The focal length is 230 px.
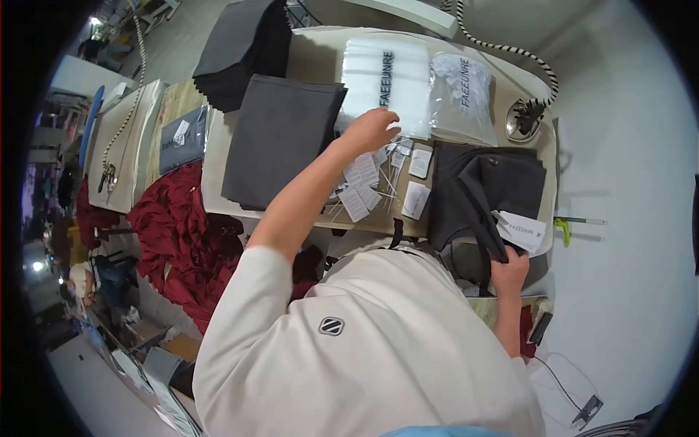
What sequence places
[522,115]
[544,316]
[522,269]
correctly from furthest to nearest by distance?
[544,316] > [522,115] > [522,269]

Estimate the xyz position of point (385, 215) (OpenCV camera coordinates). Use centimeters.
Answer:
(5.5, -2.8, 69.5)

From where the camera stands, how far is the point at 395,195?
27.19 inches

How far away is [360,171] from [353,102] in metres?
0.229

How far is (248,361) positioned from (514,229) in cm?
47.6

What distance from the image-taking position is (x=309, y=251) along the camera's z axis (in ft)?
4.833

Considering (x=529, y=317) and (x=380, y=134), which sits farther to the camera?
(x=529, y=317)

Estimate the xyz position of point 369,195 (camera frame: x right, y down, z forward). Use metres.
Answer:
(0.007, -0.089, 0.681)

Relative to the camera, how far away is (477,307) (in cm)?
82.4

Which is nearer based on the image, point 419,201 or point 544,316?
point 419,201

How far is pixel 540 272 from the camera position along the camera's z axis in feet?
4.403

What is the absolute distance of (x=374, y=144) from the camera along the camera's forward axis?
0.424 m

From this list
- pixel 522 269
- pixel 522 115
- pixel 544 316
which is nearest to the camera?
pixel 522 269

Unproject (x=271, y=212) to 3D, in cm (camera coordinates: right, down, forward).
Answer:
(-15.8, -1.9, 34.8)

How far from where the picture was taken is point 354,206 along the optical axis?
68.4 cm

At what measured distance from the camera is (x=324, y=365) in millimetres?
176

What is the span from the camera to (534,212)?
1.196 ft

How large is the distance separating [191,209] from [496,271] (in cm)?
100.5

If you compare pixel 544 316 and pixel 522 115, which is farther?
pixel 544 316

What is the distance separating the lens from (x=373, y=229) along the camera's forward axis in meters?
0.701

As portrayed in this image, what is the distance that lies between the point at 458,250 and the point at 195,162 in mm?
1657

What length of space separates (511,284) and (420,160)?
1.492ft

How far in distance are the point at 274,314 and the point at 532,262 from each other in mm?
1783
